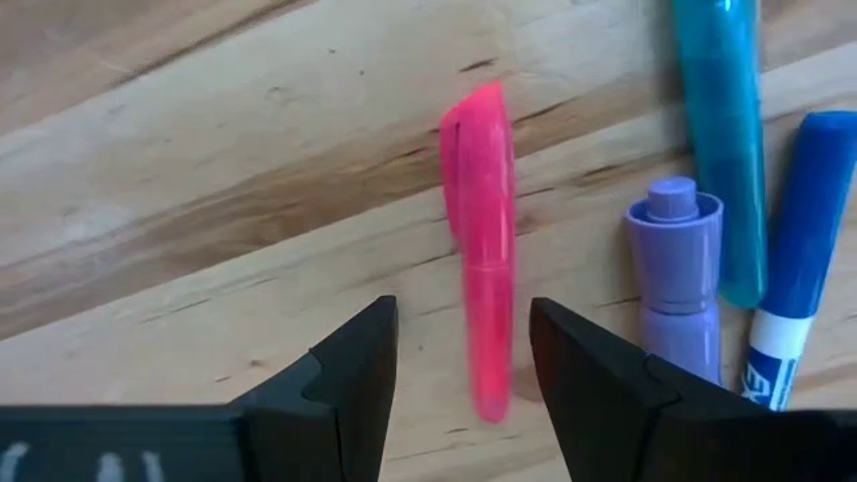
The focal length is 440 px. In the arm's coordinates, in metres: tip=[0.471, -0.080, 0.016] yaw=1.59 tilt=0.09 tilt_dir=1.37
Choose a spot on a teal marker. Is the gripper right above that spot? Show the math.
Teal marker: at (725, 134)
Going straight down, the gripper lands at: (472, 321)
Gap right in the image ~ 0.050 m
Gap up in the image ~ 0.046 m
Image right, in the arm's axes = (cos(yaw), sin(yaw)) = (cos(1.59), sin(1.59)) = (-0.019, 1.000)
Image up, in the arm's axes = (-sin(yaw), cos(yaw)) = (-1.000, -0.019)
Move = gap right * image right + gap up * image up = 0.050 * (-0.019, 1.000) + 0.046 * (-1.000, -0.019) = (-0.047, 0.049) m
Target = tip + move = (0.471, -0.080) + (-0.047, 0.049) = (0.424, -0.031) m
Length of the move = sqrt((-0.047)**2 + 0.049**2) = 0.068 m
Lined up (within 0.02 m)? 0.068 >= 0.02, so no
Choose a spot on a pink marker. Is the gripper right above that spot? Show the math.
Pink marker: at (484, 241)
Going straight down, the gripper lands at: (472, 321)
Gap right in the image ~ 0.001 m
Gap up in the image ~ 0.024 m
Image right, in the arm's axes = (cos(yaw), sin(yaw)) = (cos(1.59), sin(1.59)) = (-0.019, 1.000)
Image up, in the arm's axes = (-sin(yaw), cos(yaw)) = (-1.000, -0.019)
Move = gap right * image right + gap up * image up = 0.001 * (-0.019, 1.000) + 0.024 * (-1.000, -0.019) = (-0.024, 0.001) m
Target = tip + move = (0.471, -0.080) + (-0.024, 0.001) = (0.447, -0.079) m
Length of the move = sqrt((-0.024)**2 + 0.001**2) = 0.024 m
Lined up (within 0.02 m)? 0.024 >= 0.02, so no
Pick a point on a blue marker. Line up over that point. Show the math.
Blue marker: at (802, 241)
Going straight down, the gripper lands at: (472, 321)
Gap right in the image ~ 0.072 m
Gap up in the image ~ 0.023 m
Image right, in the arm's axes = (cos(yaw), sin(yaw)) = (cos(1.59), sin(1.59)) = (-0.019, 1.000)
Image up, in the arm's axes = (-sin(yaw), cos(yaw)) = (-1.000, -0.019)
Move = gap right * image right + gap up * image up = 0.072 * (-0.019, 1.000) + 0.023 * (-1.000, -0.019) = (-0.024, 0.072) m
Target = tip + move = (0.471, -0.080) + (-0.024, 0.072) = (0.447, -0.008) m
Length of the move = sqrt((-0.024)**2 + 0.072**2) = 0.076 m
Lined up to begin with (within 0.02 m)? 0.076 >= 0.02, so no
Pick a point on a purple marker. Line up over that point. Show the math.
Purple marker: at (671, 289)
Going straight down, the gripper lands at: (472, 321)
Gap right in the image ~ 0.043 m
Gap up in the image ~ 0.012 m
Image right, in the arm's axes = (cos(yaw), sin(yaw)) = (cos(1.59), sin(1.59)) = (-0.019, 1.000)
Image up, in the arm's axes = (-sin(yaw), cos(yaw)) = (-1.000, -0.019)
Move = gap right * image right + gap up * image up = 0.043 * (-0.019, 1.000) + 0.012 * (-1.000, -0.019) = (-0.013, 0.043) m
Target = tip + move = (0.471, -0.080) + (-0.013, 0.043) = (0.458, -0.037) m
Length of the move = sqrt((-0.013)**2 + 0.043**2) = 0.045 m
Lined up to begin with (within 0.02 m)? 0.045 >= 0.02, so no
